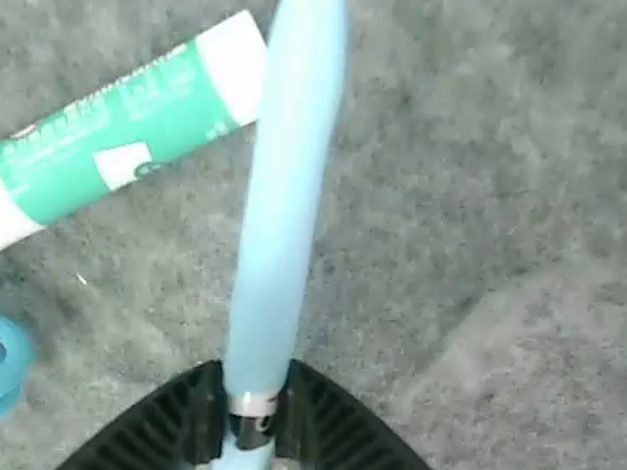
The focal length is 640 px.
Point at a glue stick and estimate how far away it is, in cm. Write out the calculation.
Pixel: (96, 139)
Edges: (72, 104), (117, 189)
Span in pixels = √((117 - 72)² + (189 - 104)²) = 96 px
Actual span ≈ 2.0 cm
Depth = focal length · actual span / span in pixels = 640 · 2.0 / 96 = 13.3 cm
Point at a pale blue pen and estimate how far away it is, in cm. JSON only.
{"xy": [286, 181], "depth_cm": 10.5}
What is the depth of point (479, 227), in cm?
15.5
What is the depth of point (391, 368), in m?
0.165
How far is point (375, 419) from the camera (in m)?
0.114
